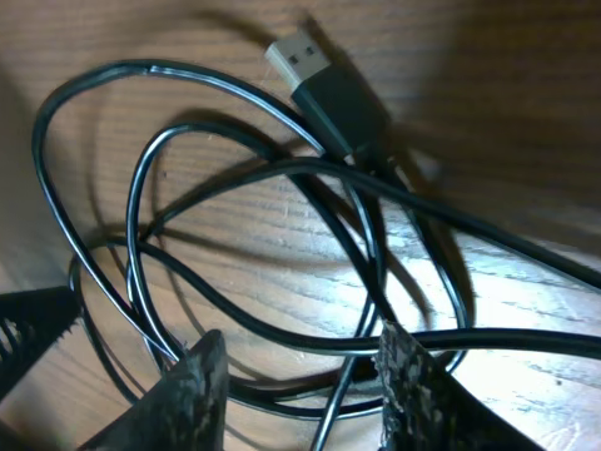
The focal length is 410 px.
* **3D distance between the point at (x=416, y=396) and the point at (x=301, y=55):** 8 cm
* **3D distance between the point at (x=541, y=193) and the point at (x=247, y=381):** 13 cm
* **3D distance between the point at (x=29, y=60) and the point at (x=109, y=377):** 16 cm
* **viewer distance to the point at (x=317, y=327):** 14 cm
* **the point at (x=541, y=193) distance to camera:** 10 cm
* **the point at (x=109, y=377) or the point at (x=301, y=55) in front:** the point at (x=301, y=55)
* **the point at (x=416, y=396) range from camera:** 8 cm
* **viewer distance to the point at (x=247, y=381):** 17 cm
